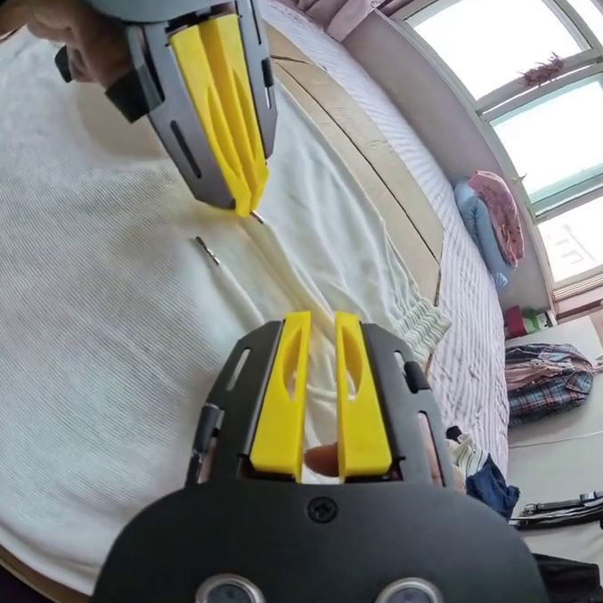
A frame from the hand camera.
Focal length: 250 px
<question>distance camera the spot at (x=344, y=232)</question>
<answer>about 42.0 cm</answer>
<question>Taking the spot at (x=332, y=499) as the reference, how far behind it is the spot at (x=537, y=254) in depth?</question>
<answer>about 192.6 cm</answer>
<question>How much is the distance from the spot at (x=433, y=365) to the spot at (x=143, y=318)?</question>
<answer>about 60.5 cm</answer>
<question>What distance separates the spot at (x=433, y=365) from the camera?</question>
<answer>about 55.5 cm</answer>
